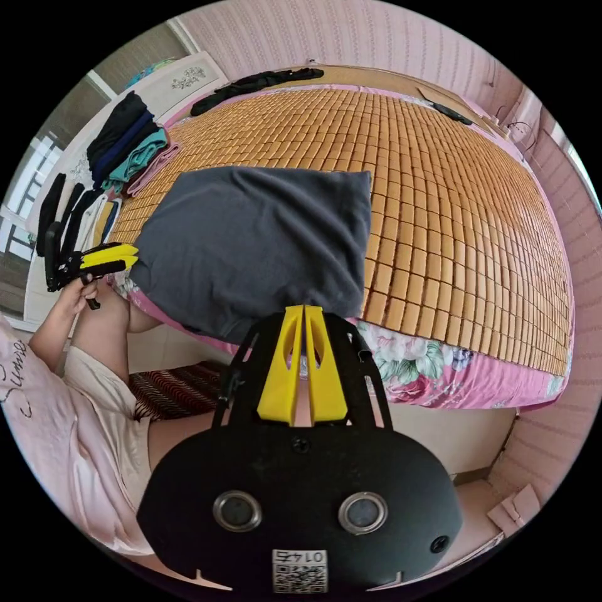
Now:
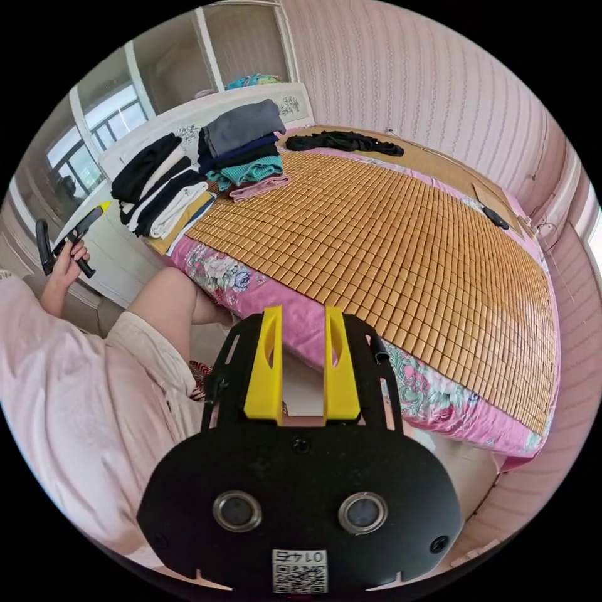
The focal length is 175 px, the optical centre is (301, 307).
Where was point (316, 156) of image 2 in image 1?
[217, 110]
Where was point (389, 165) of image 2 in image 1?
[302, 87]
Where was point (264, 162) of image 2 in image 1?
[142, 145]
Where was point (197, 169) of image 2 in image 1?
[92, 187]
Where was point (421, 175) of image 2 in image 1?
[345, 86]
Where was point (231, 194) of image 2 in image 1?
[128, 191]
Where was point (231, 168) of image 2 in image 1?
[117, 168]
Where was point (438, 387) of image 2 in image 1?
[392, 355]
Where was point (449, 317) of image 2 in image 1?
[397, 234]
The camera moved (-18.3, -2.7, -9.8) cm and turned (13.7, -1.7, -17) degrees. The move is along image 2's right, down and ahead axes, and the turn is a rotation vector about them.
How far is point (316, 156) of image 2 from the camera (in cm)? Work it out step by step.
Same point in image 1: (217, 110)
Lens distortion: too large to triangulate
Depth by eye ≈ 73.0 cm
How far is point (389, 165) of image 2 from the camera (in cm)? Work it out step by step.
Same point in image 1: (302, 87)
Lens distortion: too large to triangulate
Depth by eye ≈ 65.1 cm
